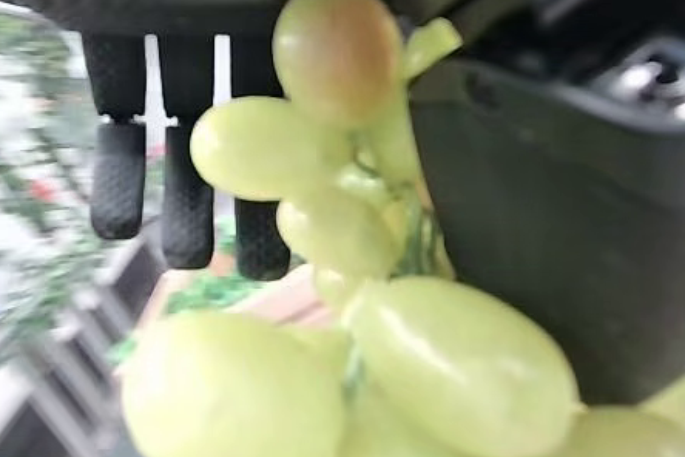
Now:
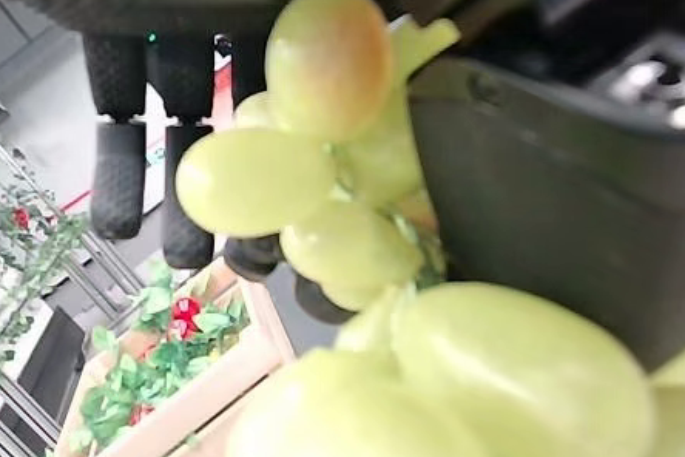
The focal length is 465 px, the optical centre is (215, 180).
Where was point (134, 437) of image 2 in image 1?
hidden
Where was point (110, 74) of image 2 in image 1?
on the gripper
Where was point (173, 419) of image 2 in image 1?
hidden
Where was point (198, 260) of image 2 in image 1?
on the gripper
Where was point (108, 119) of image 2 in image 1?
on the gripper
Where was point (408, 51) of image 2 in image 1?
on the gripper
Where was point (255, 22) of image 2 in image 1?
on the gripper
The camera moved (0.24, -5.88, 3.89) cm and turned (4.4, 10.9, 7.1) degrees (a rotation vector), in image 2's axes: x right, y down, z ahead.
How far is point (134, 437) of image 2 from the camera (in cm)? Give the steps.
Same point in image 1: hidden, so can't triangulate
Estimated depth ~ 68.0 cm
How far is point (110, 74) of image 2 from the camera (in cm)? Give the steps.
Same point in image 1: it moves with the camera, so can't triangulate
Estimated depth ~ 12.9 cm
